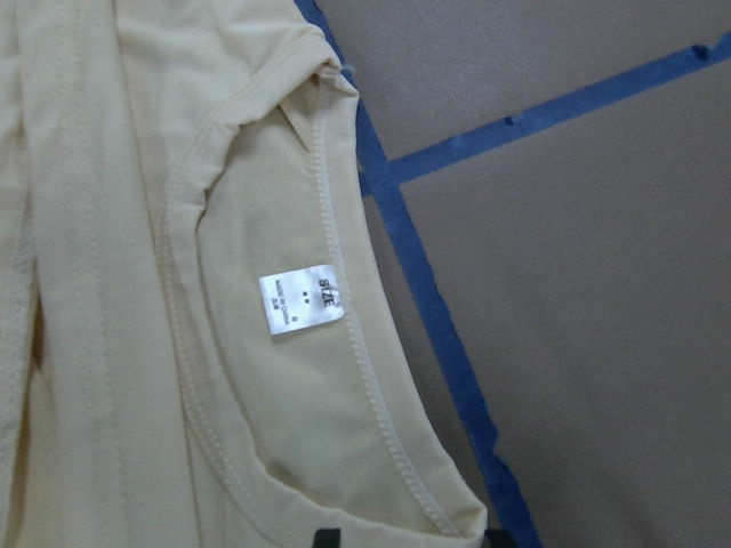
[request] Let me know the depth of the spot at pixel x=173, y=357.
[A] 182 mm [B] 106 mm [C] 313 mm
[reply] [A] 182 mm
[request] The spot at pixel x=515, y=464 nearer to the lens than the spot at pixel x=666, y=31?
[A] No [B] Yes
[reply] [B] Yes
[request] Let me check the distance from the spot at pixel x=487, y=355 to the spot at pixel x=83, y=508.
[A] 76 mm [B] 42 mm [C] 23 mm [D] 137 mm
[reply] [D] 137 mm
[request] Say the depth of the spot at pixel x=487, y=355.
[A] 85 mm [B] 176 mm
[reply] [B] 176 mm
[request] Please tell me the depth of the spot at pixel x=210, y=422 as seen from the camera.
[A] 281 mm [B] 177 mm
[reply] [B] 177 mm
